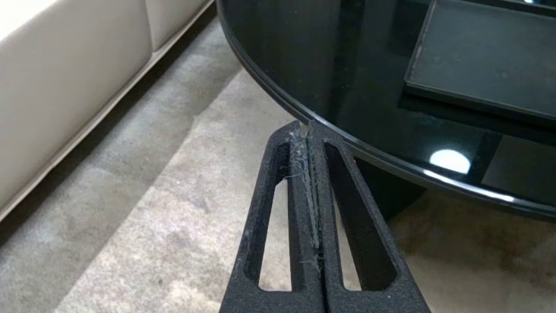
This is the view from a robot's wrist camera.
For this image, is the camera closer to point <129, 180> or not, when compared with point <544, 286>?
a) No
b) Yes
a
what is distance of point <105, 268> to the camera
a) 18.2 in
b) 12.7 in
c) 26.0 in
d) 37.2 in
d
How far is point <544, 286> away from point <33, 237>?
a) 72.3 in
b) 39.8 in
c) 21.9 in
b
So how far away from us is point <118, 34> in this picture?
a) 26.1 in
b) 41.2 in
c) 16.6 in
b
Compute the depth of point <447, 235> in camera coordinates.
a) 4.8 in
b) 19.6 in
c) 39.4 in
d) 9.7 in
c
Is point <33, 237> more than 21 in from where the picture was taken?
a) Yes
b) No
a
